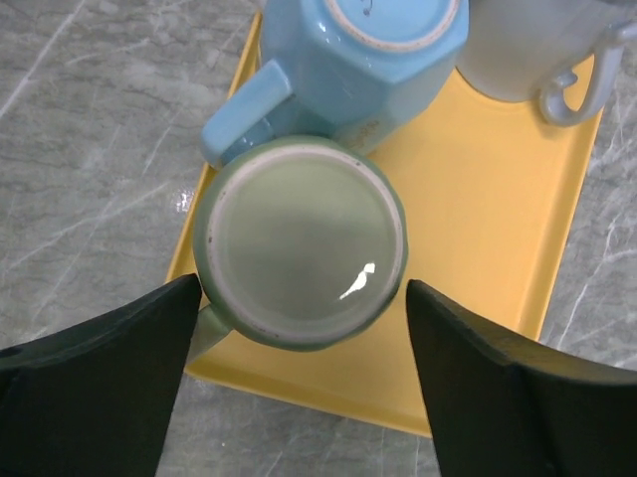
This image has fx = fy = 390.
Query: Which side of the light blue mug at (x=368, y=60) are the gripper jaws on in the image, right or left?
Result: left
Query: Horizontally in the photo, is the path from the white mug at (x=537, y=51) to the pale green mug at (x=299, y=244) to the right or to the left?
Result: left
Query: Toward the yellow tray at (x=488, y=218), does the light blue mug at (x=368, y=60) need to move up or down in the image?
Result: down
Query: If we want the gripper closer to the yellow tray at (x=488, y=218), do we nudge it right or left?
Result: right
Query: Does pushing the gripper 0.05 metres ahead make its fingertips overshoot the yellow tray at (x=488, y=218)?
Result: no
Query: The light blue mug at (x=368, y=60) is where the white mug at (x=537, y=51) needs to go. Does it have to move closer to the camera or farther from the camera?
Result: closer
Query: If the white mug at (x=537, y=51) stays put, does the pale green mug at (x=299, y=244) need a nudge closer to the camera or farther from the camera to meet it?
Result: farther
